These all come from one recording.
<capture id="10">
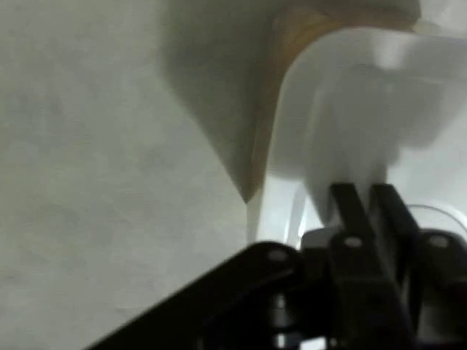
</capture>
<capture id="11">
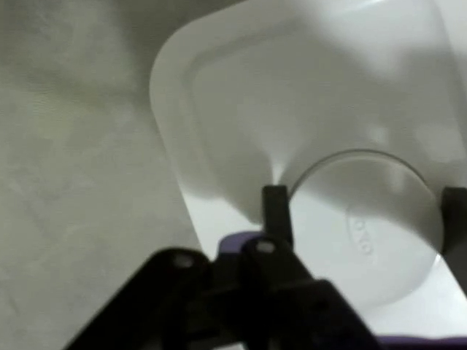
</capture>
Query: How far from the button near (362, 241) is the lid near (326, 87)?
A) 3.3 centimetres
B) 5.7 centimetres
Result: B)
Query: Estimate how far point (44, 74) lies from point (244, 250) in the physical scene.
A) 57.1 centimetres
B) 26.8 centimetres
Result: B)
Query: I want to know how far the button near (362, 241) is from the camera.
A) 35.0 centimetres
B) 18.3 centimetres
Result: B)
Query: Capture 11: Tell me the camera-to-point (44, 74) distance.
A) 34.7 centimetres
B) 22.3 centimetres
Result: A)
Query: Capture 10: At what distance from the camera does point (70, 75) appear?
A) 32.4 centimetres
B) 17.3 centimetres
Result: A)
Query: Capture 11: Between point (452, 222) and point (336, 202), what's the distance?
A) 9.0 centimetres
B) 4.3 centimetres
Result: B)
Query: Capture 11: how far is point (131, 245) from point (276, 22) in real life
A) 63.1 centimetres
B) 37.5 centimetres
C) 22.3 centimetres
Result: C)
